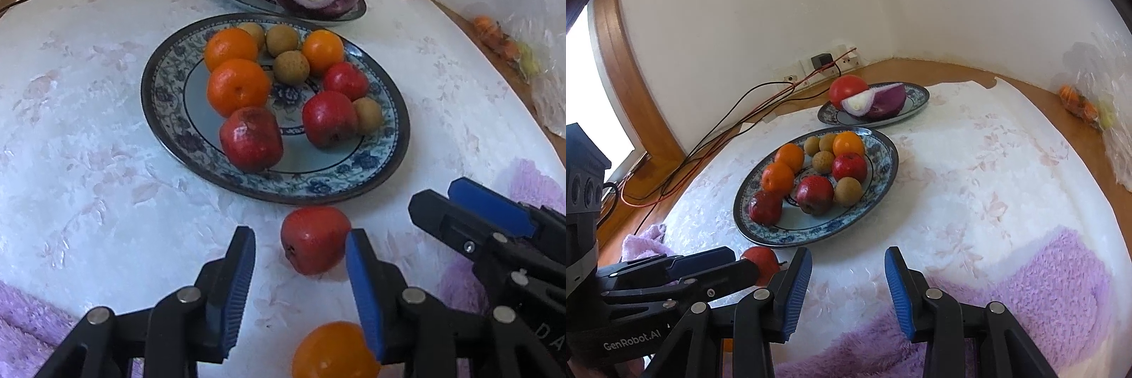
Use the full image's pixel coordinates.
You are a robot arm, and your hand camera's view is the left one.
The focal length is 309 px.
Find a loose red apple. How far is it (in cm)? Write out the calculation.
Location: (313, 239)
Edges: (315, 206), (315, 275)
Span in pixels = 275 - 206 = 69 px
Real span ~ 3.0 cm
Depth = focal length * real span / span in pixels = 309 * 3.0 / 69 = 13.4 cm
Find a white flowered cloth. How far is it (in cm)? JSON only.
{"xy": [60, 115], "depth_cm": 15.3}
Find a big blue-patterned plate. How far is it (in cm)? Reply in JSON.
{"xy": [362, 175], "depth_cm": 17.0}
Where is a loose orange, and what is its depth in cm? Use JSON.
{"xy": [334, 363], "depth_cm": 9.3}
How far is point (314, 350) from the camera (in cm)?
9.9
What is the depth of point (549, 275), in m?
0.080
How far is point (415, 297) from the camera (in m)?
0.075
